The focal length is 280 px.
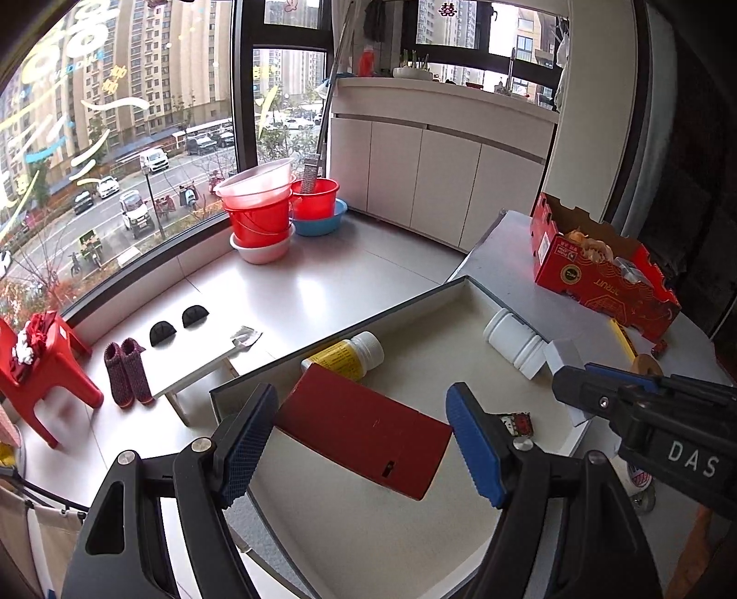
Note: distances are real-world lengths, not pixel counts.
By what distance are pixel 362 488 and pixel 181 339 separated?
0.737 metres

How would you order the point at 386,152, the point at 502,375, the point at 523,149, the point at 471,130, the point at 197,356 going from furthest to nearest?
the point at 386,152, the point at 471,130, the point at 523,149, the point at 197,356, the point at 502,375

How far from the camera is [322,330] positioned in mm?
1015

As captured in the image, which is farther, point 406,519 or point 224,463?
point 406,519

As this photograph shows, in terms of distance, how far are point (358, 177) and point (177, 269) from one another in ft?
3.547

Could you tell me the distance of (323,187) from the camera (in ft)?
4.819

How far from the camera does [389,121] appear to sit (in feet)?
3.768

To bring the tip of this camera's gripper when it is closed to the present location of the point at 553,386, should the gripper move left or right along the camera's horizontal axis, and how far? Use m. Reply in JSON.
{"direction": "right", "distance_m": 0.102}

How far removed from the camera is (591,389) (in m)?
0.094

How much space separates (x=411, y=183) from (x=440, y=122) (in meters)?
0.357

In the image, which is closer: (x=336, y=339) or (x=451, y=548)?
(x=451, y=548)

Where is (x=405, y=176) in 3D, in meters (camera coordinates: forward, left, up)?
(1.288, -0.219, 0.693)

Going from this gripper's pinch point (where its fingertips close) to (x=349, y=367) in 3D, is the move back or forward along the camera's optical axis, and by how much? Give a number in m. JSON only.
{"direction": "forward", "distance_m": 0.083}

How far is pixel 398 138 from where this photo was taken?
1.177 metres

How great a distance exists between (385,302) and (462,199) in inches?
24.24

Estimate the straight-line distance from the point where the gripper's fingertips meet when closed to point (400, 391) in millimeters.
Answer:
112

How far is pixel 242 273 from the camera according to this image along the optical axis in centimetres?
123.8

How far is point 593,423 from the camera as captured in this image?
0.208 metres

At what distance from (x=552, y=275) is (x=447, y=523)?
36.2 centimetres

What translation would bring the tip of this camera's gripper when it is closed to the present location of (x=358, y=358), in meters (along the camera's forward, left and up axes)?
(0.089, 0.002, 0.001)

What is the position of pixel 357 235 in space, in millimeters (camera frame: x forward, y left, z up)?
(1510, 21, 432)

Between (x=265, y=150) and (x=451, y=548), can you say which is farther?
(x=265, y=150)

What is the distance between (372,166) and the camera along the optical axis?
1361 millimetres

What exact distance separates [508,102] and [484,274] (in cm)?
96.6

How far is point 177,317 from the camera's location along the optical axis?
101.8 centimetres

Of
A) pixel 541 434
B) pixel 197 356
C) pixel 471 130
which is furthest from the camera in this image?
pixel 471 130

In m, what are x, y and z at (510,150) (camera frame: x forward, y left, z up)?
(0.908, -0.614, 0.676)
